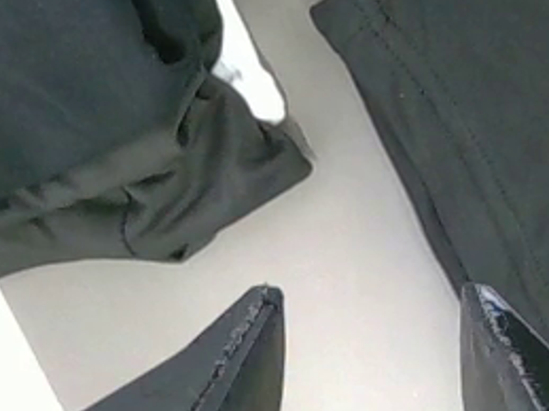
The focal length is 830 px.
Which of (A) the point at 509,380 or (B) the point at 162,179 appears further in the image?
(B) the point at 162,179

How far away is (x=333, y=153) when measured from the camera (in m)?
0.278

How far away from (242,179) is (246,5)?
0.194 feet

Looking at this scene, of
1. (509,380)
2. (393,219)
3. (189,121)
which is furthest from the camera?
(393,219)

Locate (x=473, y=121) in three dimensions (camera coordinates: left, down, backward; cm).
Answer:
(-6.2, -2.6, -25.3)

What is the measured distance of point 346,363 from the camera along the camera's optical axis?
0.980 feet

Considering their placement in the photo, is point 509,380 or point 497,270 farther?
point 497,270

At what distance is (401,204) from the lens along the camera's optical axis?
27.2cm

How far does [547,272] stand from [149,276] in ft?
0.500

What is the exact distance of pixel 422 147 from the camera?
0.851 ft

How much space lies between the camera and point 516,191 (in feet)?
0.829

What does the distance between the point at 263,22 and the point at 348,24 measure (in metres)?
0.035

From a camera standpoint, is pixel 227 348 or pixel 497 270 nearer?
pixel 227 348

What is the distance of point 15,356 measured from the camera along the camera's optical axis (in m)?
0.373

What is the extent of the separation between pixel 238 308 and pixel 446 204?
0.463 feet

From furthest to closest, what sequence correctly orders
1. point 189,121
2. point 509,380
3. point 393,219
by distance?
point 393,219
point 189,121
point 509,380

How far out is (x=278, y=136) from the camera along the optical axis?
0.273 metres

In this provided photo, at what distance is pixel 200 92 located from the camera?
0.256 metres

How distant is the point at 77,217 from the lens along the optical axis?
29.7 cm

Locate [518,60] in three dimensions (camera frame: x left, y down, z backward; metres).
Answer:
(-0.073, -0.044, -0.242)

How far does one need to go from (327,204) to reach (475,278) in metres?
0.057

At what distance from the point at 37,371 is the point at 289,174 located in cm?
16.6

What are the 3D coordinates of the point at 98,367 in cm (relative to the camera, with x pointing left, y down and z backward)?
(7.2, 6.7, -35.2)
